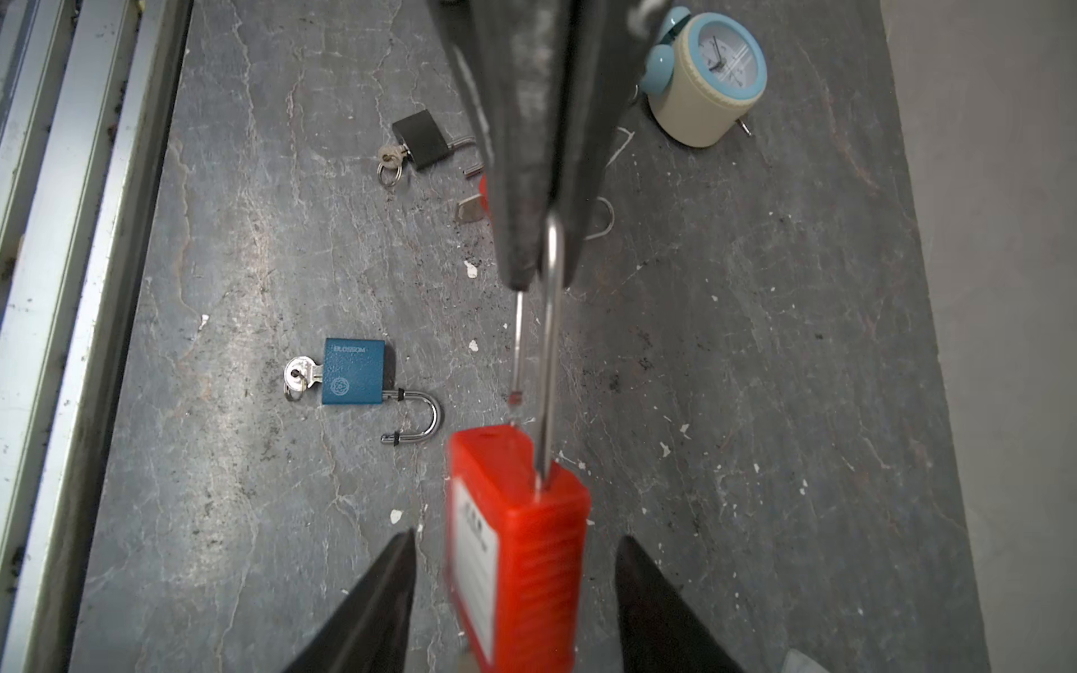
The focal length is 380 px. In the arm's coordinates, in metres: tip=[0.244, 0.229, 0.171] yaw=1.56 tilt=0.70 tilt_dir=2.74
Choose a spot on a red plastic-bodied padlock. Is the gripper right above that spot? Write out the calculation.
Red plastic-bodied padlock: at (518, 529)
Spot straight below the gripper: (511, 551)
Gap right in the picture ≈ -0.006 m
Gap up in the picture ≈ 0.011 m
Picture right, in the arm's axes = (cos(yaw), sin(yaw)) = (cos(1.56), sin(1.56)) = (0.011, 1.000)
Picture up, in the arm's axes = (-sin(yaw), cos(yaw)) = (-1.000, 0.011)
Move = gap right · picture right + gap up · picture up = -0.006 · (0.011, 1.000) + 0.011 · (-1.000, 0.011) = (-0.011, -0.006) m
Goal = tip + move = (0.244, 0.229) + (-0.011, -0.006) = (0.233, 0.223) m
Distance to move = √((-0.011)² + (-0.006)²) = 0.013 m
Lined up (within 0.02 m)? 0.013 < 0.02, so yes
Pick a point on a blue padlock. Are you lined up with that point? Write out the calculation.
Blue padlock: at (349, 377)
Spot straight below the gripper: (511, 551)
Gap right in the picture ≈ -0.054 m
Gap up in the picture ≈ 0.050 m
Picture right, in the arm's axes = (cos(yaw), sin(yaw)) = (cos(1.56), sin(1.56)) = (0.011, 1.000)
Picture up, in the arm's axes = (-sin(yaw), cos(yaw)) = (-1.000, 0.011)
Move = gap right · picture right + gap up · picture up = -0.054 · (0.011, 1.000) + 0.050 · (-1.000, 0.011) = (-0.051, -0.053) m
Goal = tip + move = (0.244, 0.229) + (-0.051, -0.053) = (0.193, 0.176) m
Distance to move = √((-0.051)² + (-0.053)²) = 0.074 m
Lined up (within 0.02 m)? 0.074 ≥ 0.02, so no
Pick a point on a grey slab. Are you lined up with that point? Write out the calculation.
Grey slab: at (749, 312)
Spot straight below the gripper: (511, 551)
Gap right in the picture ≈ 0.276 m
Gap up in the picture ≈ 0.111 m
Picture right, in the arm's axes = (cos(yaw), sin(yaw)) = (cos(1.56), sin(1.56)) = (0.011, 1.000)
Picture up, in the arm's axes = (-sin(yaw), cos(yaw)) = (-1.000, 0.011)
Move = gap right · picture right + gap up · picture up = 0.276 · (0.011, 1.000) + 0.111 · (-1.000, 0.011) = (-0.108, 0.277) m
Goal = tip + move = (0.244, 0.229) + (-0.108, 0.277) = (0.136, 0.506) m
Distance to move = √((-0.108)² + 0.277²) = 0.297 m
Lined up (within 0.02 m)? 0.297 ≥ 0.02, so no
